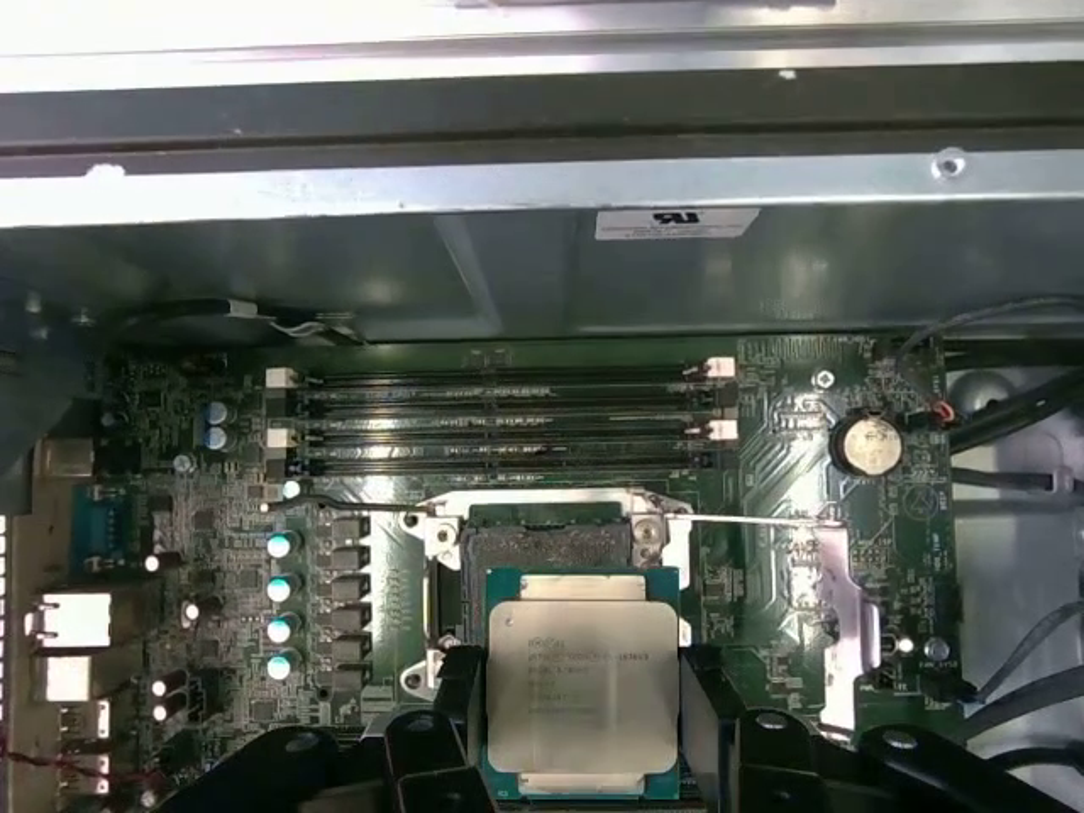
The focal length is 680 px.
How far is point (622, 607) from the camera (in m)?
0.151
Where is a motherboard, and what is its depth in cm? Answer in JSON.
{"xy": [307, 508], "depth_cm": 23.7}
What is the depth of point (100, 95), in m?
0.091
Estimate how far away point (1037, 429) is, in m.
0.250
